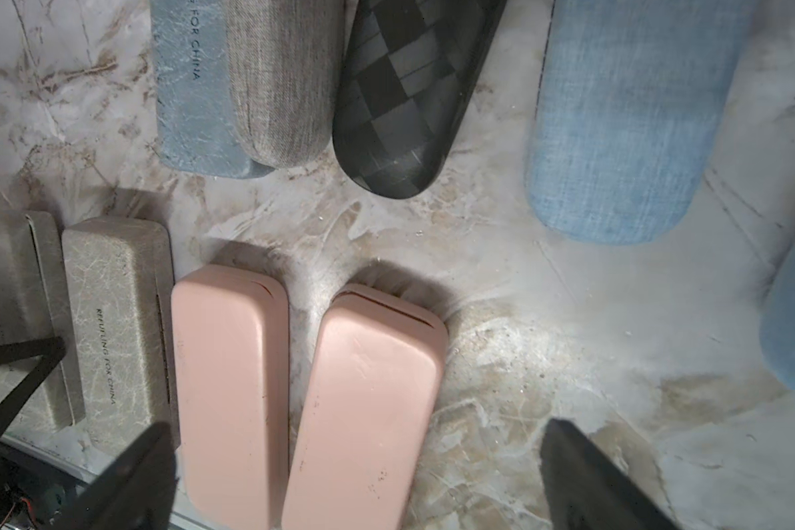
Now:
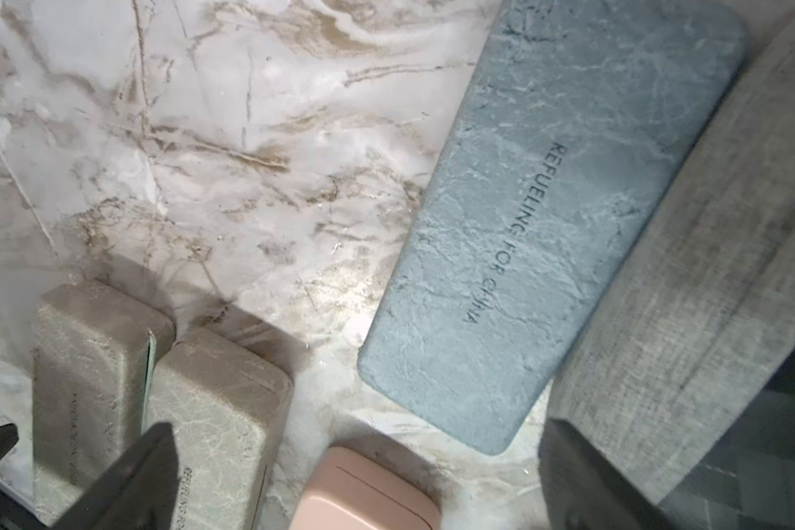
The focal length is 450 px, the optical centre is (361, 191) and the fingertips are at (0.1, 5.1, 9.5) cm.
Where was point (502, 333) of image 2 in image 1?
[213, 75]
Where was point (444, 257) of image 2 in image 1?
[169, 42]
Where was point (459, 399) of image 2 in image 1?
[212, 141]
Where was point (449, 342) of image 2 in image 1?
[192, 101]
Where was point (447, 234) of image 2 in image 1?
[165, 25]
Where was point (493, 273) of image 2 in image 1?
[194, 36]
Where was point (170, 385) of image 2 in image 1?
[71, 242]
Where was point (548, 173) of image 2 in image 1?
out of view
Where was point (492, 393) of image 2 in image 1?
[225, 123]
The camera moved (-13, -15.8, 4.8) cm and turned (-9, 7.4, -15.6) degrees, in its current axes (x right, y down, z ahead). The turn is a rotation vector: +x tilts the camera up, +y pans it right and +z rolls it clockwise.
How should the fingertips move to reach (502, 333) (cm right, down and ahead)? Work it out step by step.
In image 1: (213, 75)
Lens distortion: small
Corrected for the turn = (213, 75) rotated by (9, -7.4, 15.6) degrees = (186, -61)
Parallax in y = -61 - 333 = -394 px
Pixels from centre = -61 - 191 = -252 px
Depth = (focal length * move down - pixels from centre * move ahead) / parallax = (450 * (-15.8) - (-252) * 4.8) / (-394) = (-7110 - (-1209.6)) / (-394) = -5900.4 / (-394) = 15.0 cm
Right of the camera: about 4.7 cm
Down from the camera: about 4.4 cm
From the fingertips = (right, down, depth) - fingertips = (4.7, 4.4, 15.0) - (0.1, 5.1, 9.5) = (4.6, -0.7, 5.5) cm
Between the fingers? no
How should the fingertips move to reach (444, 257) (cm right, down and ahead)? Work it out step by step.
In image 1: (169, 42)
Lens distortion: small
Corrected for the turn = (169, 42) rotated by (9, -7.4, 15.6) degrees = (143, -117)
Parallax in y = -117 - 257 = -374 px
Pixels from centre = -117 - 191 = -308 px
Depth = (focal length * move down - pixels from centre * move ahead) / parallax = (450 * (-15.8) - (-308) * 4.8) / (-374) = (-7110 - (-1478.4)) / (-374) = -5631.6 / (-374) = 15.1 cm
Right of the camera = (x - centre x) * depth / focal length = (444 - 361) * 15.1 / 450 = 2.8 cm
Down from the camera = (y - centre y) * depth / focal length = (257 - 191) * 15.1 / 450 = 2.2 cm
From the fingertips = (right, down, depth) - fingertips = (2.8, 2.2, 15.1) - (0.1, 5.1, 9.5) = (2.7, -2.9, 5.6) cm
Between the fingers? no
